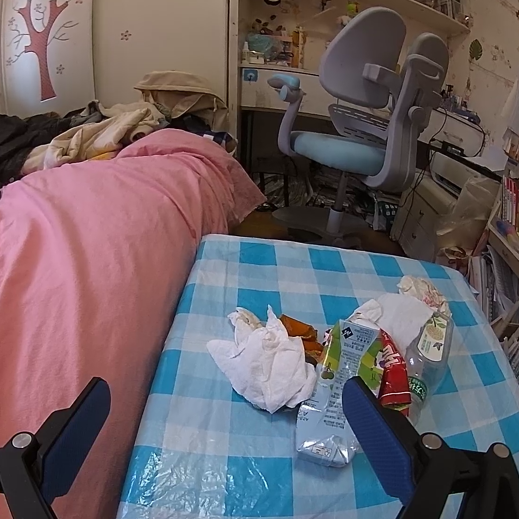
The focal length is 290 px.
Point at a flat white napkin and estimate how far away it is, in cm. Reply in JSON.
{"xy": [399, 315], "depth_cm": 28.3}
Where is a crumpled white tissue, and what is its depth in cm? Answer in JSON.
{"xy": [264, 360], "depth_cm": 25.2}
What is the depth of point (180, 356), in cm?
29.4
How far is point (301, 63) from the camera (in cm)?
106.7
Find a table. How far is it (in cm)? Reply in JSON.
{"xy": [249, 510], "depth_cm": 18.2}
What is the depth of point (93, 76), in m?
0.905
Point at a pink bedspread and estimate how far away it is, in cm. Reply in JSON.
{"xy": [16, 284], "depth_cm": 28.7}
